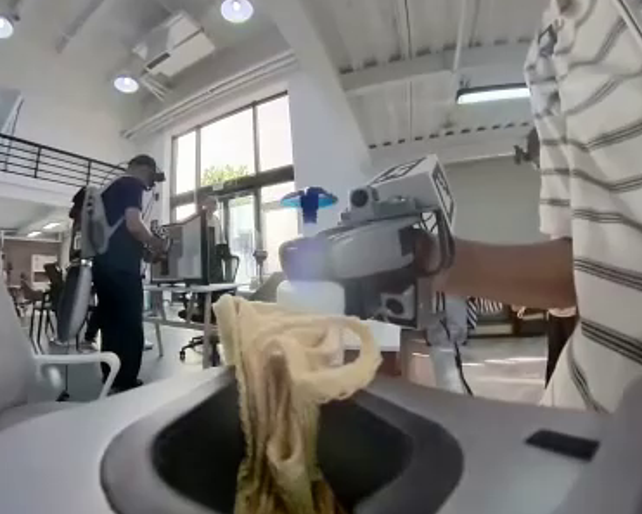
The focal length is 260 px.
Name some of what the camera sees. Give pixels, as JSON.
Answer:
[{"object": "cloth", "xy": [289, 393]}]

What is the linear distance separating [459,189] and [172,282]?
12.686 feet

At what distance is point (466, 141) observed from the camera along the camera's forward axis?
3345 mm

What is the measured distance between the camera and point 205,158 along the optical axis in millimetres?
5248

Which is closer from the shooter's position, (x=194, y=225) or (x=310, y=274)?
(x=310, y=274)

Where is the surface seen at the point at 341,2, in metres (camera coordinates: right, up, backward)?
(0.232, 1.760, -1.391)

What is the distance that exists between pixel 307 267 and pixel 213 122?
6.344 meters

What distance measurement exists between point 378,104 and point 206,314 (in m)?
2.768

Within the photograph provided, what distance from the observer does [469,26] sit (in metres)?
1.641

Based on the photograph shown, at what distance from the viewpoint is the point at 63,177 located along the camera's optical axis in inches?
130.44

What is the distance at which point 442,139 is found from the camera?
3.450 metres

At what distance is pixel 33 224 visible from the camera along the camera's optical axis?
11.118ft

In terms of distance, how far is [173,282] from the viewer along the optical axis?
165.9cm

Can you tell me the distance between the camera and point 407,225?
7.08 inches

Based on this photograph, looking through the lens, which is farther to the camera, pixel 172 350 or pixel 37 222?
pixel 37 222

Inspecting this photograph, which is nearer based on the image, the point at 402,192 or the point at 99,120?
the point at 402,192

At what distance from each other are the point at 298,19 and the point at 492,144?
10.454 feet

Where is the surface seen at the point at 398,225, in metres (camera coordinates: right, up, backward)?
(0.052, 0.020, -0.174)
